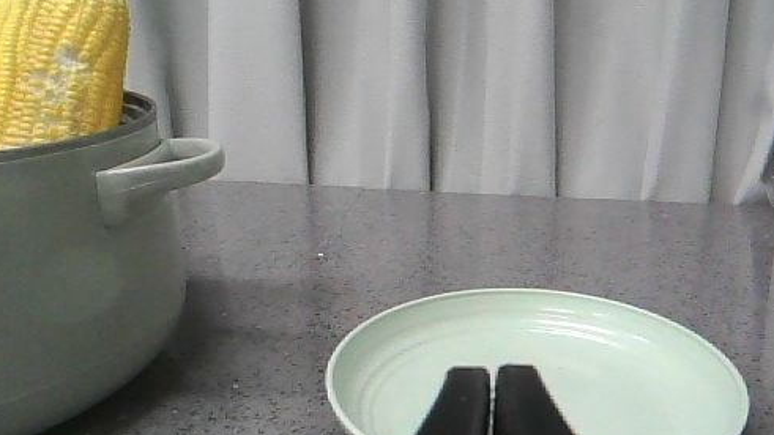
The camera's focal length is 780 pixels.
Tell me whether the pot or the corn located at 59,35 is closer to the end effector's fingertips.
the pot
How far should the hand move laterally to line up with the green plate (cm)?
right by 7.8 centimeters
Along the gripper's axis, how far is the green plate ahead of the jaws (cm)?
22.8 centimeters
